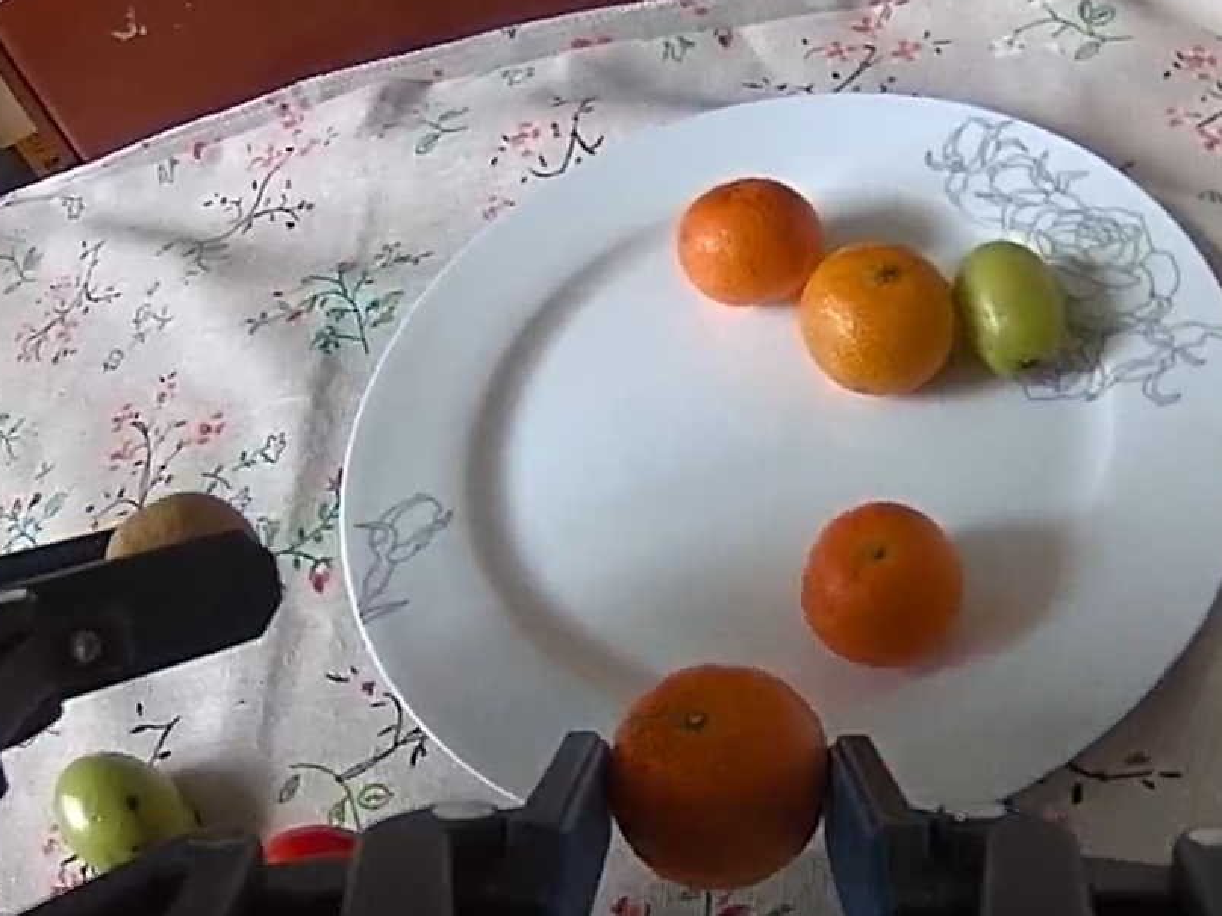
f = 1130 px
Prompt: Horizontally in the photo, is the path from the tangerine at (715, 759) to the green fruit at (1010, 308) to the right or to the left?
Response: Right

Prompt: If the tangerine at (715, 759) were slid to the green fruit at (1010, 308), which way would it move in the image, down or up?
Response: Up

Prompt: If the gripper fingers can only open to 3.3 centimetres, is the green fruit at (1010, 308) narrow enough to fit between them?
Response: Yes

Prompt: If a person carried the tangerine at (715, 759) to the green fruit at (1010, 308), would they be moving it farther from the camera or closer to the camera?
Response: Farther

